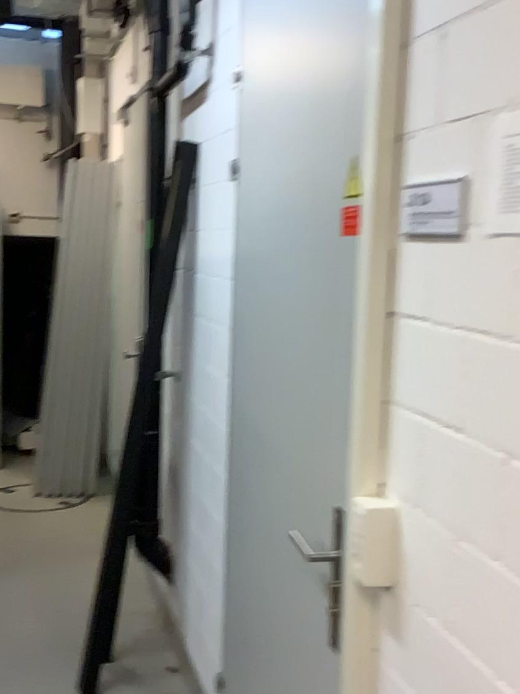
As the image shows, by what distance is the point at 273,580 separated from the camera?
91.4 inches

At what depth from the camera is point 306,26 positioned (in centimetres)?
208

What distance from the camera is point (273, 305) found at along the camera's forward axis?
232cm

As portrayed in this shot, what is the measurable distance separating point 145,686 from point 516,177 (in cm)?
271

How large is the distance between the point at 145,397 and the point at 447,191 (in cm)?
213

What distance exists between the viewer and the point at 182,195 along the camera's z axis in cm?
346

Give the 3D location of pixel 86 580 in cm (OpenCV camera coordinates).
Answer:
(-80, 108, 449)

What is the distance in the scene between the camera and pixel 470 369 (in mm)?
1373

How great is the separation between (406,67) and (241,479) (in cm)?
138

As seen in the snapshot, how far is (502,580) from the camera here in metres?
1.28

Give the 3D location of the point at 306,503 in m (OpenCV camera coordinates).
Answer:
(0.10, 0.33, 2.07)

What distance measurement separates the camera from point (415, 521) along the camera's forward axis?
155 centimetres

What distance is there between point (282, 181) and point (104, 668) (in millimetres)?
2111

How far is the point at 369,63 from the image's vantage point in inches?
63.6

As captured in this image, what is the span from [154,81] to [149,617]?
217cm

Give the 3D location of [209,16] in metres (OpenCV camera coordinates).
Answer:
(-0.16, -1.06, 3.11)

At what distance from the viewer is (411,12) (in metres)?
1.58
